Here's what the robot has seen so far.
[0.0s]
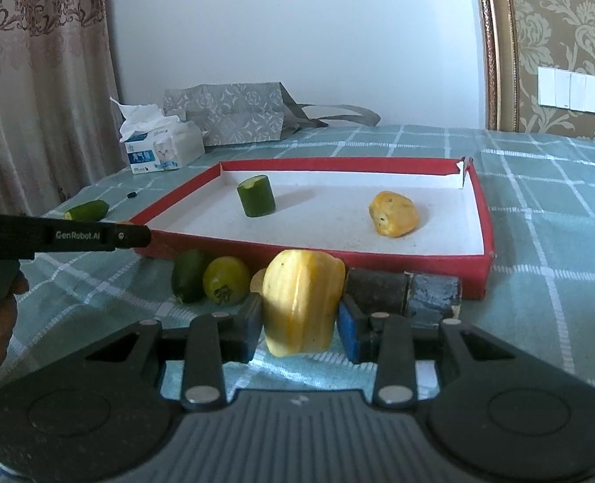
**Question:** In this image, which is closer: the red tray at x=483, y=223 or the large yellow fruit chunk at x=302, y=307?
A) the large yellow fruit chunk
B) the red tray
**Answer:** A)

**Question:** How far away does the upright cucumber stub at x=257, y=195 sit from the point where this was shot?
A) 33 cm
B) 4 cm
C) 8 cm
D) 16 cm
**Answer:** A)

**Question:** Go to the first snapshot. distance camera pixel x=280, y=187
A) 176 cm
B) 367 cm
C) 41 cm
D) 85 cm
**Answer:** C)

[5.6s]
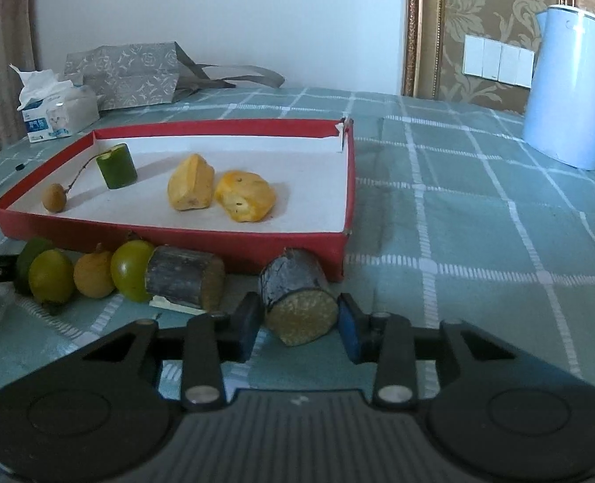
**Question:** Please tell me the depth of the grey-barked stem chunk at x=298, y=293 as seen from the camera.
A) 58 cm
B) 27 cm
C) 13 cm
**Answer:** C)

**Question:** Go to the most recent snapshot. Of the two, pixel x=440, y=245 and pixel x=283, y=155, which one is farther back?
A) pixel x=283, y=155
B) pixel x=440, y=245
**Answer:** A)

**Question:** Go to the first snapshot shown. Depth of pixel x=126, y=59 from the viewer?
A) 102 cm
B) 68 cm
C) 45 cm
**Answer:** A)

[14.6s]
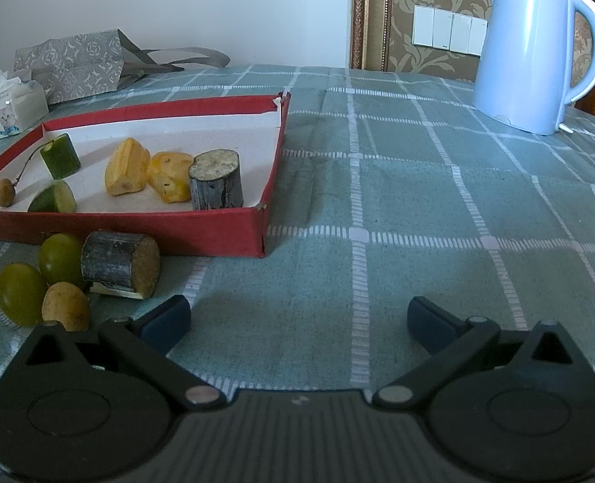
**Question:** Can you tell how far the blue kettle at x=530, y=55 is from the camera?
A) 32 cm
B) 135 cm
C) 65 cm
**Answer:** A)

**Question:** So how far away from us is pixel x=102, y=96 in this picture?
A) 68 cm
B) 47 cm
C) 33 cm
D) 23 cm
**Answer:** B)

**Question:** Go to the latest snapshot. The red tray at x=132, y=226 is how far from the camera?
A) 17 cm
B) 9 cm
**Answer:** A)

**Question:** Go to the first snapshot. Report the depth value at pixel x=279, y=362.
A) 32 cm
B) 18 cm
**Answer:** B)

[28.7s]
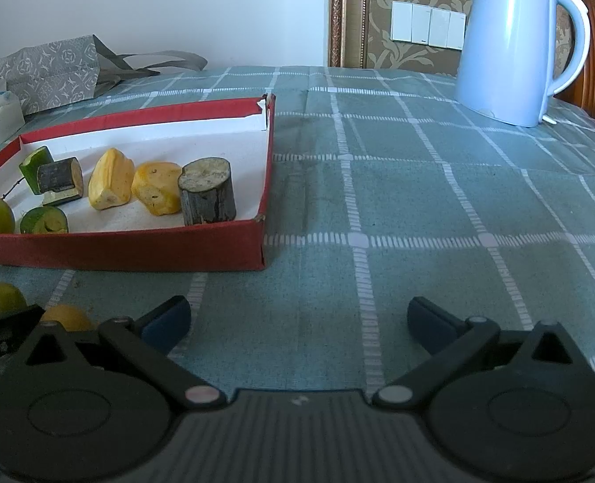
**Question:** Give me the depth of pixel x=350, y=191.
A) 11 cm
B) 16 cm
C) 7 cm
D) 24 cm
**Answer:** D)

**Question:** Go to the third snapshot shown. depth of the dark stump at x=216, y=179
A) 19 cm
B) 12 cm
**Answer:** A)

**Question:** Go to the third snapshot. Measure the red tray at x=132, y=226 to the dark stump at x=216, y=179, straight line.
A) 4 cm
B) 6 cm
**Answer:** B)

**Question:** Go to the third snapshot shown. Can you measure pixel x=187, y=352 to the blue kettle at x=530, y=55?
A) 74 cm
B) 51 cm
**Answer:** B)

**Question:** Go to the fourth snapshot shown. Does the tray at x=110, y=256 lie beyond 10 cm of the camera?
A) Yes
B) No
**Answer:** A)

